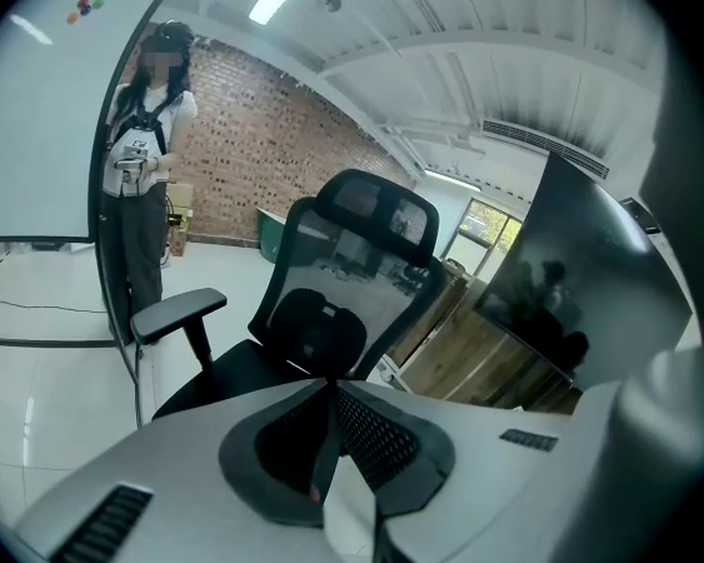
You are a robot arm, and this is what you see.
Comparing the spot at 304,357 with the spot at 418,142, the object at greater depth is the spot at 418,142.
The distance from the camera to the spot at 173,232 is 150 centimeters.
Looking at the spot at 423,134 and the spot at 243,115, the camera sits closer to the spot at 243,115.
